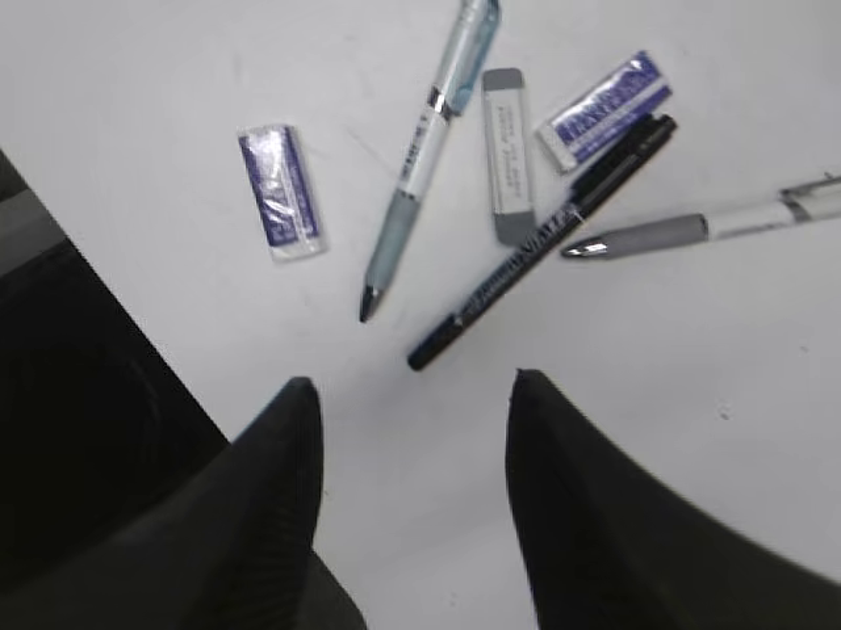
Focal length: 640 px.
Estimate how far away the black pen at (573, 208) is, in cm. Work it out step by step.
Actual size ≈ 13.5 cm
Opposite edges: (413, 369), (666, 117)
Apparent size = √((666 − 413)² + (369 − 117)²) = 357 px
Distance = focal length × actual size ÷ apparent size = 640 × 13.5 ÷ 357 = 24.2 cm
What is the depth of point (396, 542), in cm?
28.1
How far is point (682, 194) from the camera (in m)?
0.249
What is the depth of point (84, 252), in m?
0.257
